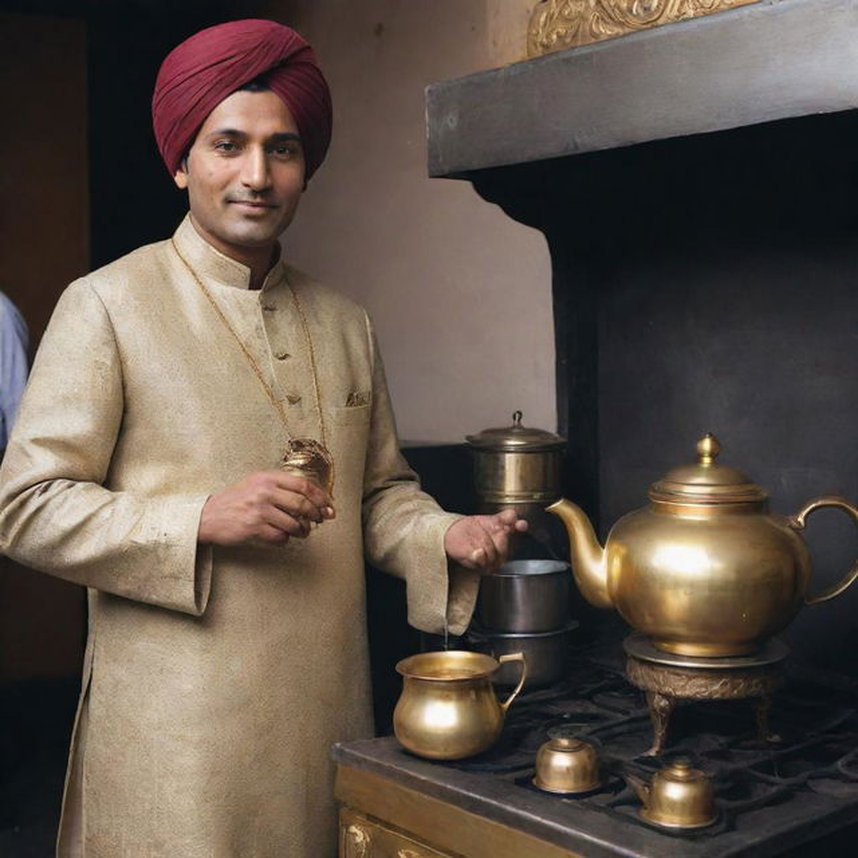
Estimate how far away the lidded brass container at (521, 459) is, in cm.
206.6
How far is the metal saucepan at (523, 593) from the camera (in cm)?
192.4
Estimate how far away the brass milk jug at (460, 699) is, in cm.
154.3
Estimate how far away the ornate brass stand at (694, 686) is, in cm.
156.1
